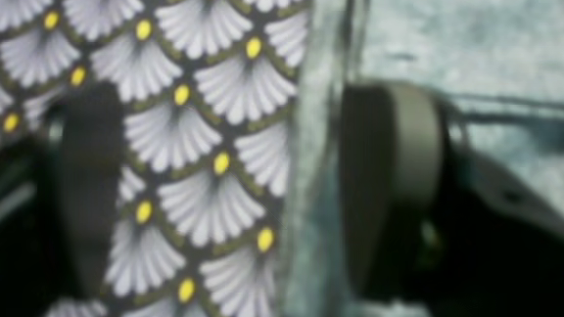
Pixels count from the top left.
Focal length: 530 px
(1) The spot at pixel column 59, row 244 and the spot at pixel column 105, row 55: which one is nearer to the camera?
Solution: The spot at pixel column 59, row 244
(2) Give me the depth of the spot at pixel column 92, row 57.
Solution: Around 17.8 cm
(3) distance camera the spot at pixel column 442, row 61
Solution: Around 14.8 cm
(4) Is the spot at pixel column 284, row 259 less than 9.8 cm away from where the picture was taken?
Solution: No
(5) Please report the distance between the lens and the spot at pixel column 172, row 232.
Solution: Around 16.2 cm
